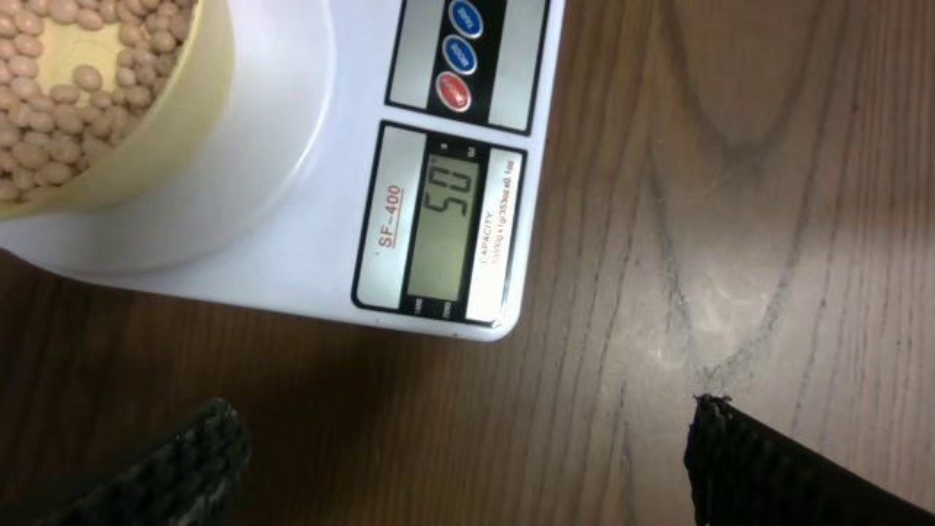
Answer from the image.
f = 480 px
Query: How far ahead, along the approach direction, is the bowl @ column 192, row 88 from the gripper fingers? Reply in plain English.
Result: In the pointing direction, the distance still to close between the jaws and the bowl @ column 192, row 88 is 5.5 cm.
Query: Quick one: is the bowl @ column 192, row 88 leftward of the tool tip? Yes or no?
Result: Yes
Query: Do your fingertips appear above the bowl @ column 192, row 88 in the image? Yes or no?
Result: No.
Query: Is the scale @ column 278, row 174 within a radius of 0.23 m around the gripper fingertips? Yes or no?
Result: Yes
